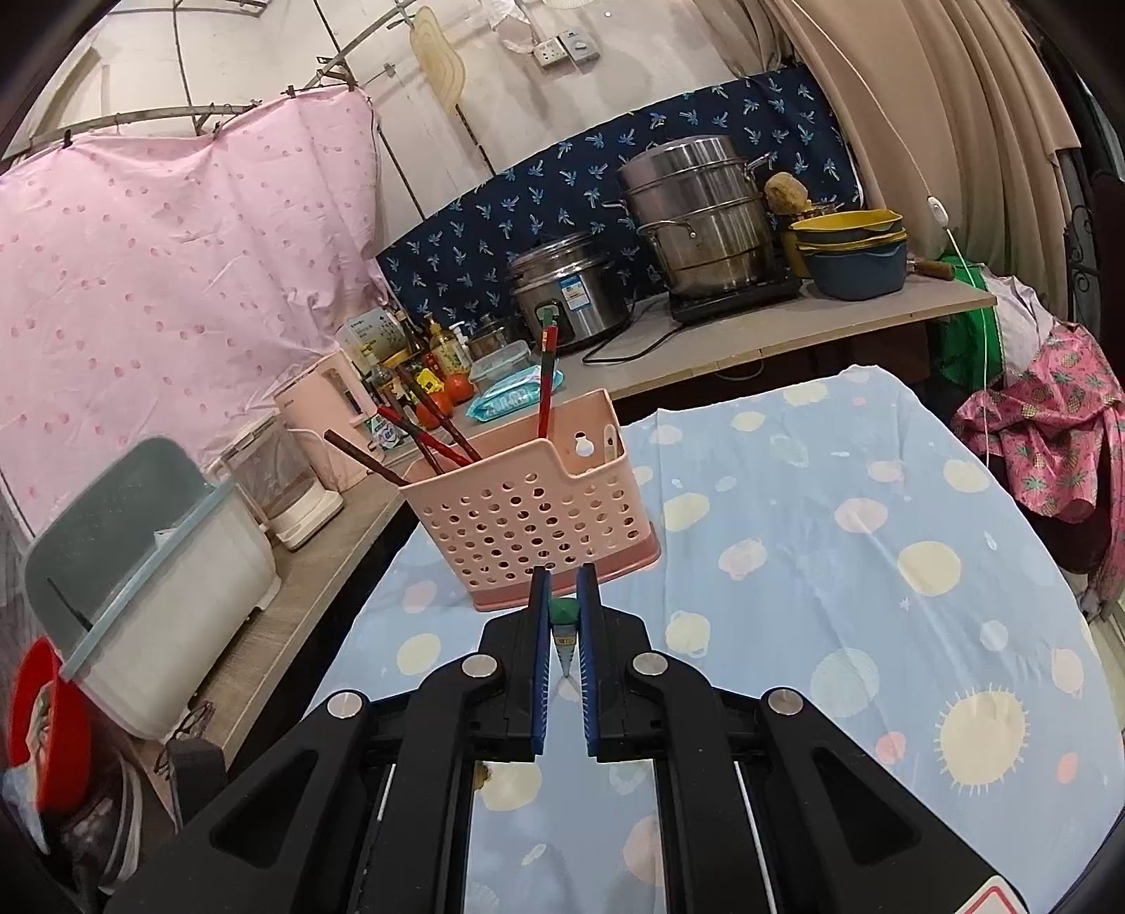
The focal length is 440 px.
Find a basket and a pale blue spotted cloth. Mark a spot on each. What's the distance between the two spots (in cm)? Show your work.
Basket: at (536, 503), depth ≈ 33.9 cm
Pale blue spotted cloth: at (845, 557), depth ≈ 27.7 cm
Gap across the image ≈ 23.8 cm
Depth gap = 33.9 − 27.7 = 6.2 cm
Distance = √(gap across the image² + depth gap²) = √(23.8² + 6.2²) = 24.6 cm
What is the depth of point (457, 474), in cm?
32.5
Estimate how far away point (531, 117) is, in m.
0.977
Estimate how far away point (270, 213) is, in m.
0.831
